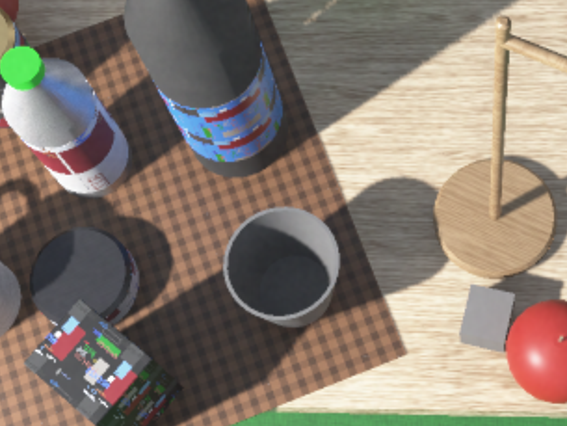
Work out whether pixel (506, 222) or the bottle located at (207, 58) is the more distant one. pixel (506, 222)
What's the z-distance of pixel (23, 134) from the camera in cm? around 102.8 cm
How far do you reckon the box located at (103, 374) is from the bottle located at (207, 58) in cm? around 24.8 cm
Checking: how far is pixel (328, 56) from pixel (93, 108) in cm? around 23.4 cm
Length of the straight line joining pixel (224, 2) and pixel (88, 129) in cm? around 19.1 cm
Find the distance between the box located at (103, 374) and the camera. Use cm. around 99.0 cm
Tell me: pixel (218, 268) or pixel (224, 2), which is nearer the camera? pixel (224, 2)
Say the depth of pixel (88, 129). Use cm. around 104.8 cm
